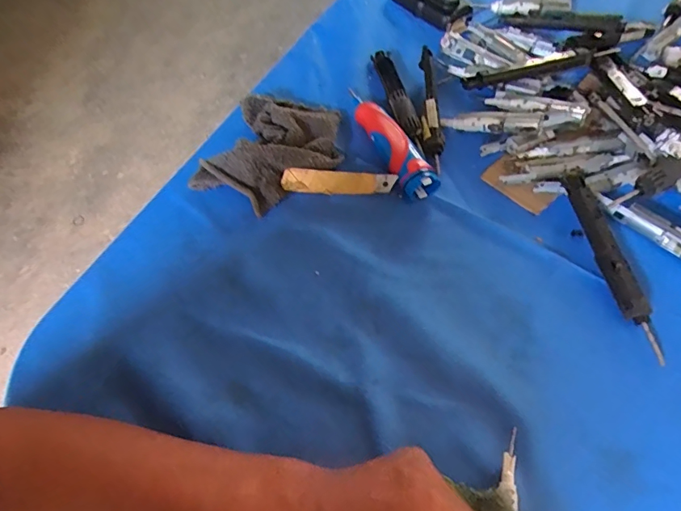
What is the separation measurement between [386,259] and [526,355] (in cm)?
13.9

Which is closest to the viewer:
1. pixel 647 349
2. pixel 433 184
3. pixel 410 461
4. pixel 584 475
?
pixel 410 461

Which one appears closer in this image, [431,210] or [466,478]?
[466,478]

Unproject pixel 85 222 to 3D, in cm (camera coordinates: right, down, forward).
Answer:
(-69.8, -9.0, 124.1)

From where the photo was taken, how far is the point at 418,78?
0.504 meters

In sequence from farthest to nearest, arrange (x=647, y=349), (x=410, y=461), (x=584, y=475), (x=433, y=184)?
(x=433, y=184)
(x=647, y=349)
(x=584, y=475)
(x=410, y=461)

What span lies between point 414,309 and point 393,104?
0.756 feet

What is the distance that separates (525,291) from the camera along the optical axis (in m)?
0.388

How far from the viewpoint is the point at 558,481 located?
0.312 meters

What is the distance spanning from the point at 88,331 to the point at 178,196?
0.495 feet

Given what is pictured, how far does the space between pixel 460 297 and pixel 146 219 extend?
30.7 centimetres

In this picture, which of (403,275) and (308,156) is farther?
(308,156)

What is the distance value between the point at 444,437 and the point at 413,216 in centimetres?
19.7

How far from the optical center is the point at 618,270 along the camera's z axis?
36.9 centimetres

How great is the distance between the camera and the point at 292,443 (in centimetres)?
33.4

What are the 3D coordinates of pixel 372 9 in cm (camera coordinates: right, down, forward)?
(4.0, -31.3, 57.8)

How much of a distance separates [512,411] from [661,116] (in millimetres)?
291

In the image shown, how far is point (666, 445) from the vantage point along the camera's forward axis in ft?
1.054

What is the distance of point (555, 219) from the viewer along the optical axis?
1.372 feet

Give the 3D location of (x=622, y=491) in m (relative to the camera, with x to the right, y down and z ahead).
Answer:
(0.192, 0.161, 0.309)

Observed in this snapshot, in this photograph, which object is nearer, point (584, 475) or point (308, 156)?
point (584, 475)

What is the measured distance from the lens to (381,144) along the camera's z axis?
18.06 inches

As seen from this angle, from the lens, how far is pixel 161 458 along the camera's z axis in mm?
287
